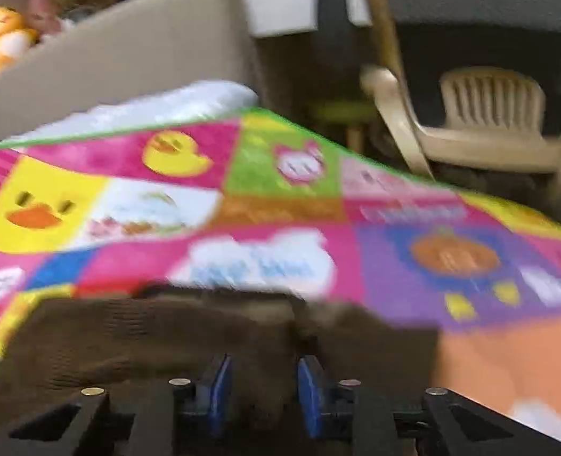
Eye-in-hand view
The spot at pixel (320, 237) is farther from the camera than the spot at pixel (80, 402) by 0.307 metres.
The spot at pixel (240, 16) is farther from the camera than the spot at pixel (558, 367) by 0.806 metres.
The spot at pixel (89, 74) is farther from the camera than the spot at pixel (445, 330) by 0.931 metres.
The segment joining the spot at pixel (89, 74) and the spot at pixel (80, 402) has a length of 1.382 metres.
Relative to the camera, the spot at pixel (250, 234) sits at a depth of 0.408 metres.
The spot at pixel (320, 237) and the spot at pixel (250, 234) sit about 0.074 metres from each other.
